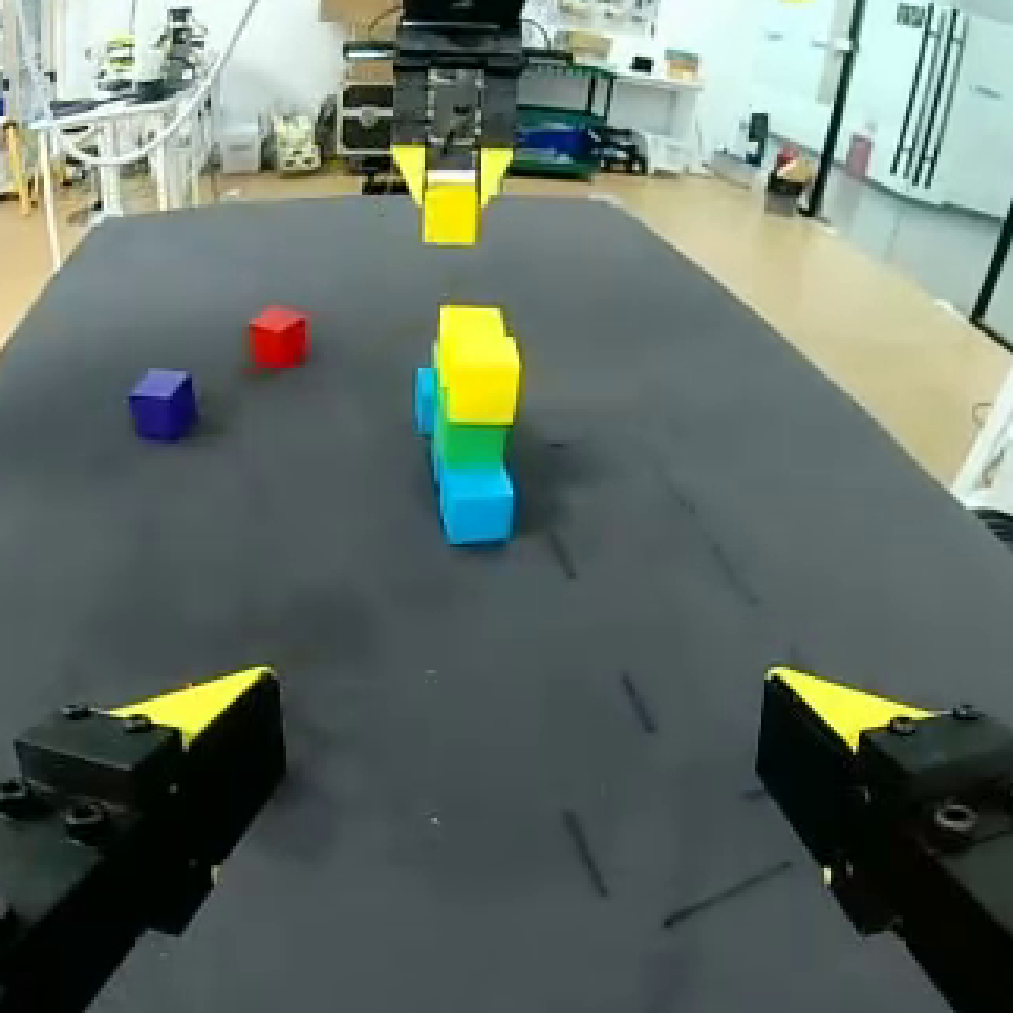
Please say whether the yellow cube at (479, 360) appears left or right of the red cube at (278, 341) in the photo. Answer: Right.
Seen in the photo, is the yellow cube at (479, 360) positioned left or right of the purple cube at (165, 397)? Answer: Right.
Fingers open to 8 centimetres. Is the yellow cube at (479, 360) narrow enough for them? (yes/no) Answer: Yes.
